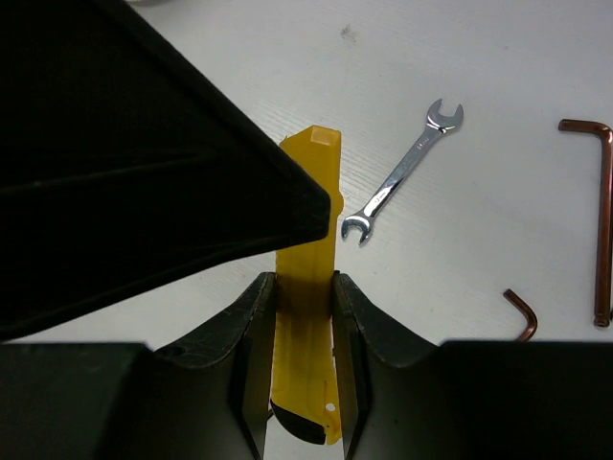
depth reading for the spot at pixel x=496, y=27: 32.9 cm
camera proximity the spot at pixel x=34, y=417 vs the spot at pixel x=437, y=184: The spot at pixel x=34, y=417
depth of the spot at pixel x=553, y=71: 31.2 cm
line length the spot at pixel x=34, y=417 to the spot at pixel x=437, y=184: 31.3 cm
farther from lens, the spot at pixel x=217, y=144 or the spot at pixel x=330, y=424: The spot at pixel x=330, y=424
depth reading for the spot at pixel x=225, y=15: 38.1 cm
